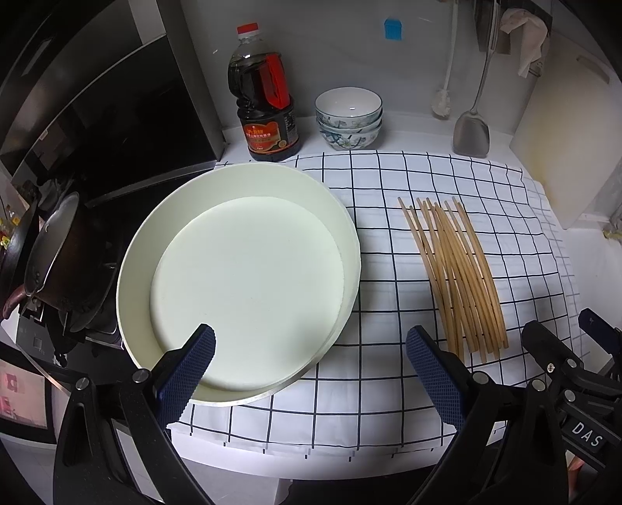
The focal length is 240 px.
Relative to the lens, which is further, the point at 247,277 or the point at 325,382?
the point at 247,277

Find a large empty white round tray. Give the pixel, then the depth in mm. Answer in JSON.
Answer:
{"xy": [237, 280], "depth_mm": 276}

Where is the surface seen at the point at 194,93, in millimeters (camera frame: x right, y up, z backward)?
(-205, 292, -307)

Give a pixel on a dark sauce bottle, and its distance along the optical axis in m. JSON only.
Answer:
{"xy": [266, 101], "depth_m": 0.315}

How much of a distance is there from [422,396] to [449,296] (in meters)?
0.129

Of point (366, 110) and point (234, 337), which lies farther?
point (366, 110)

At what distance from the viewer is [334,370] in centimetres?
23.8

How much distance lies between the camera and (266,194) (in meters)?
0.332

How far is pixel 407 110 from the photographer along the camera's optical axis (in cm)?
40.9

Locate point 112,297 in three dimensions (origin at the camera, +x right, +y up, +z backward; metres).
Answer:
(-0.308, -0.059, -0.273)

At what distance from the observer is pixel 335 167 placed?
374 millimetres

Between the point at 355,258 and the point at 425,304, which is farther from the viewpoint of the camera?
the point at 425,304

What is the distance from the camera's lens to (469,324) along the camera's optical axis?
0.797 ft

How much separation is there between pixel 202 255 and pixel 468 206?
0.421 metres

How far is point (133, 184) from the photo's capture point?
444mm

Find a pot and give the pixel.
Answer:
(51, 249)

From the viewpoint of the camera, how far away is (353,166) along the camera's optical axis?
37.1 centimetres

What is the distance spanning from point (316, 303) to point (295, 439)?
15.4cm

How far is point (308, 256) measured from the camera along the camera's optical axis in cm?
28.4

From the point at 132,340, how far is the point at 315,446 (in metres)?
0.229
